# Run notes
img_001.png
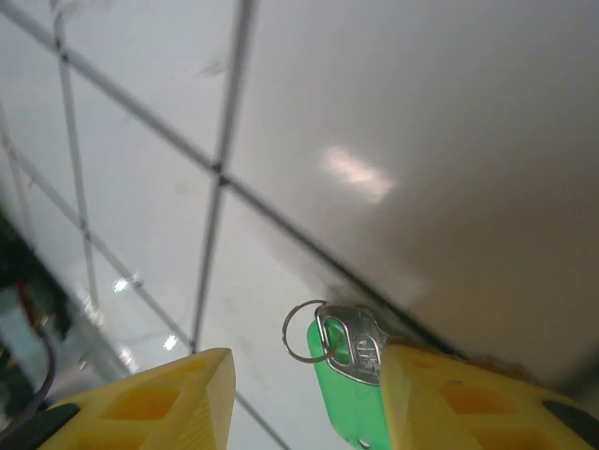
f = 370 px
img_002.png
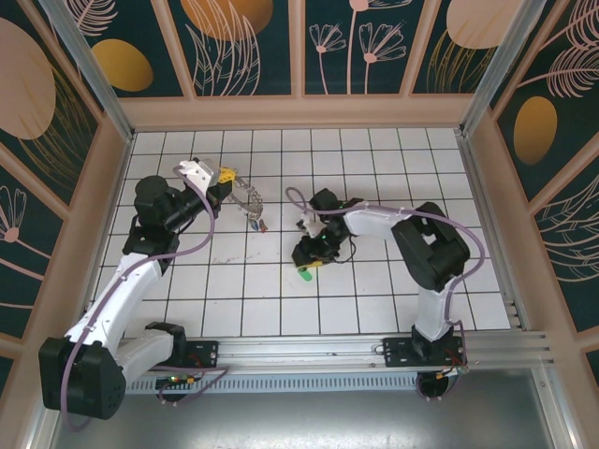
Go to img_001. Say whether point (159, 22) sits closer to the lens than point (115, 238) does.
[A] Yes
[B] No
[A] Yes
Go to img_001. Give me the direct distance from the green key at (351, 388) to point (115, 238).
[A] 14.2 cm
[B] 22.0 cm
[A] 14.2 cm
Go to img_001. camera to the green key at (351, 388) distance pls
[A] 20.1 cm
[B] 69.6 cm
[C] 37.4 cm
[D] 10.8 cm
[D] 10.8 cm
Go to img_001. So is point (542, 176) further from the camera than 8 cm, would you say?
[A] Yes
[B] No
[B] No
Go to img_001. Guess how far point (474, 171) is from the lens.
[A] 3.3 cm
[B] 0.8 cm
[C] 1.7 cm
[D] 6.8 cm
[D] 6.8 cm
